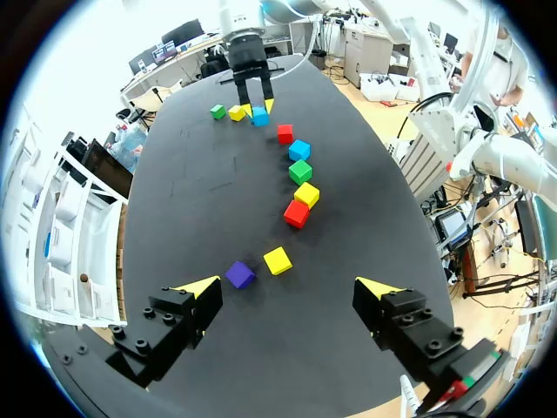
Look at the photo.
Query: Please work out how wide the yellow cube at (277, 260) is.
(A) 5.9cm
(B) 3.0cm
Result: (B) 3.0cm
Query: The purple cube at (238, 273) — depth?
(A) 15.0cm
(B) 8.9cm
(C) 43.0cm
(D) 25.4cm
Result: (D) 25.4cm
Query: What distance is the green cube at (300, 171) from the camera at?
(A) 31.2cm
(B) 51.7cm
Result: (A) 31.2cm
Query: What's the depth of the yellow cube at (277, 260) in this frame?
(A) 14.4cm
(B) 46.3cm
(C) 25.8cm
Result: (C) 25.8cm
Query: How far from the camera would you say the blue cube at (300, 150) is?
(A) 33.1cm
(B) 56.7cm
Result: (A) 33.1cm
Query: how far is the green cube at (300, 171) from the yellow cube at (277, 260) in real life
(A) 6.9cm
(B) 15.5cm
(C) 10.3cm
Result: (B) 15.5cm
